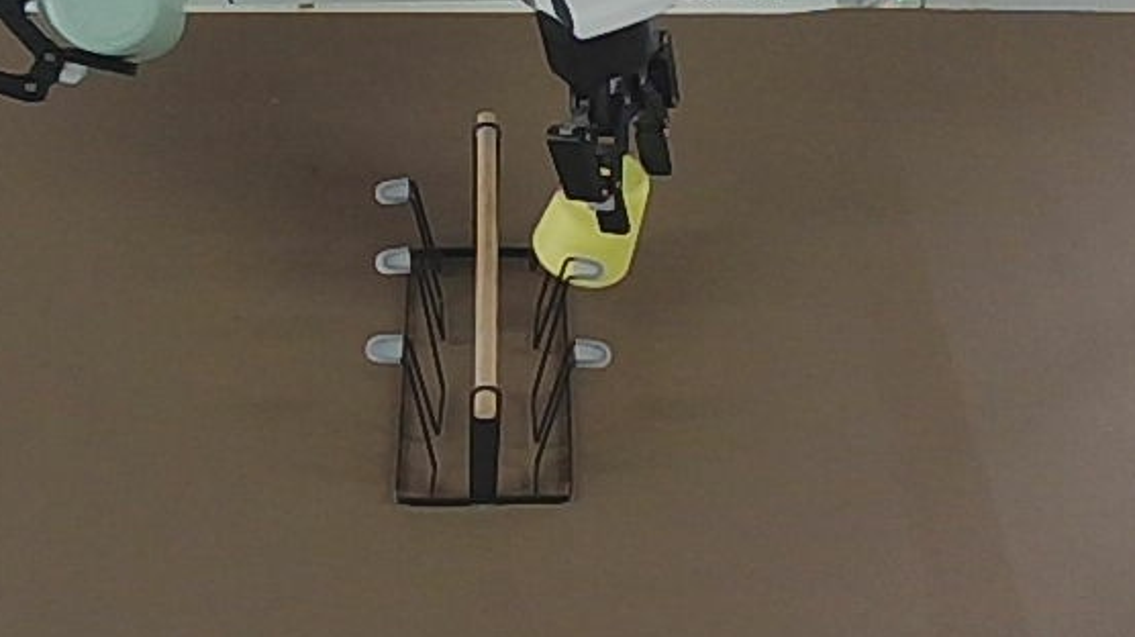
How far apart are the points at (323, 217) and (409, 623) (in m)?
0.371
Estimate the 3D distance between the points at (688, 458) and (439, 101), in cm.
41.8
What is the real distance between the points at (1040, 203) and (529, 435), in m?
0.519
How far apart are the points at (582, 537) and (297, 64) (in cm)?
54.2
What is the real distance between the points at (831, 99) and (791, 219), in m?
0.151
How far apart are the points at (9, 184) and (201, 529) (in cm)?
38.3
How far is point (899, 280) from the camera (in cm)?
106.7
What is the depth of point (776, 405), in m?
0.996
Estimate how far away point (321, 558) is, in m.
0.917
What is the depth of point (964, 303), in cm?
105.0
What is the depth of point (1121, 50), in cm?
122.8
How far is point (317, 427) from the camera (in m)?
0.977
